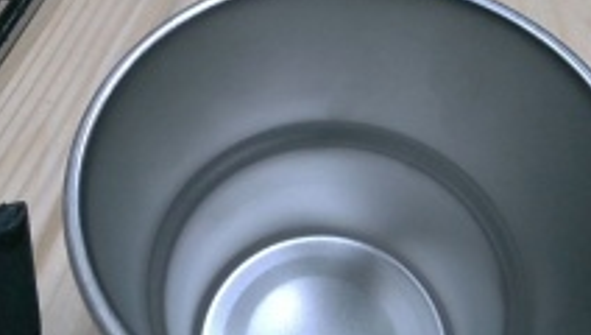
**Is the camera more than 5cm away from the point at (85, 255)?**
yes

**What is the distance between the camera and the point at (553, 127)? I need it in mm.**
102mm from the camera.

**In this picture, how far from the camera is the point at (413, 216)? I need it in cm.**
It's about 14.0cm away.

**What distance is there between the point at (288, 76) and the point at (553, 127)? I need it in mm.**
About 49mm.

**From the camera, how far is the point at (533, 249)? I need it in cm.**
Approximately 11.0cm.

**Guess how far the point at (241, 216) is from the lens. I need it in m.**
Close to 0.141m.

